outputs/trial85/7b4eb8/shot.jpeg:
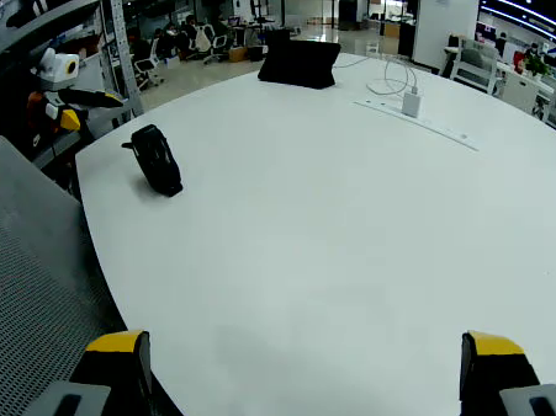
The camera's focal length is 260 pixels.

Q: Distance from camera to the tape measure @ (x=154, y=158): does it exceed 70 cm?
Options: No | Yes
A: No
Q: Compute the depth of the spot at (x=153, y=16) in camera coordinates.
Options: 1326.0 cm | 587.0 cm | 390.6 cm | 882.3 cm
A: 390.6 cm
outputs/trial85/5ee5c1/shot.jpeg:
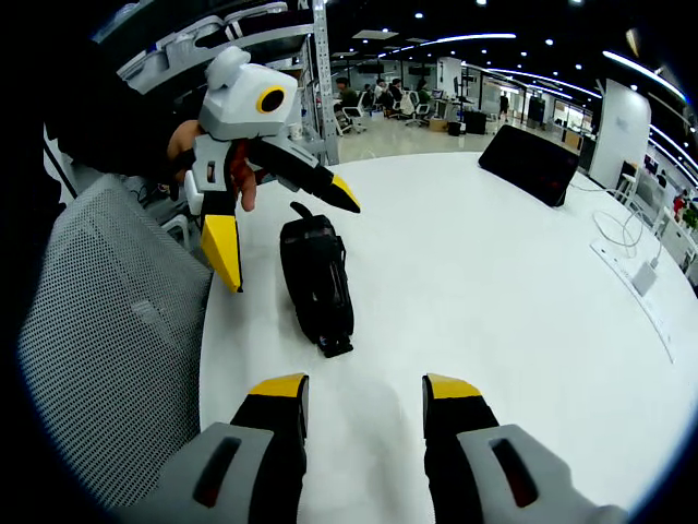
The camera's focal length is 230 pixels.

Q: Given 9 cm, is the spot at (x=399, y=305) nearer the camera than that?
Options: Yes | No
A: No
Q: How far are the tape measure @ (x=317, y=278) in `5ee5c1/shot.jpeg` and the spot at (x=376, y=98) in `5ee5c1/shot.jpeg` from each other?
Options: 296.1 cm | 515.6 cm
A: 515.6 cm
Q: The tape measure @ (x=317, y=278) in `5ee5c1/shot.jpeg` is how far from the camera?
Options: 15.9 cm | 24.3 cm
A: 15.9 cm
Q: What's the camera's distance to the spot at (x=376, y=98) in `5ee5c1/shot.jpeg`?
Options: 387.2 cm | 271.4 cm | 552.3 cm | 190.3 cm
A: 387.2 cm
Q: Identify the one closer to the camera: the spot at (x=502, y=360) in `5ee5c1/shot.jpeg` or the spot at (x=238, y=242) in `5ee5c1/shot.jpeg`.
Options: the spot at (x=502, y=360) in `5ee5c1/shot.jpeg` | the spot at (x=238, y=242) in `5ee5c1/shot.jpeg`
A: the spot at (x=238, y=242) in `5ee5c1/shot.jpeg`
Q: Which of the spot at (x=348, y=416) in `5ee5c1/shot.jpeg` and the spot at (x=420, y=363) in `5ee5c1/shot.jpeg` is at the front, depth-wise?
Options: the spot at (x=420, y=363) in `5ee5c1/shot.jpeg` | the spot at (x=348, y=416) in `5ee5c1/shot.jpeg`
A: the spot at (x=348, y=416) in `5ee5c1/shot.jpeg`
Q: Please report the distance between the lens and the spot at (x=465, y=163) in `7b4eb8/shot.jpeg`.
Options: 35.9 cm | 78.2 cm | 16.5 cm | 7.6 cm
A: 35.9 cm
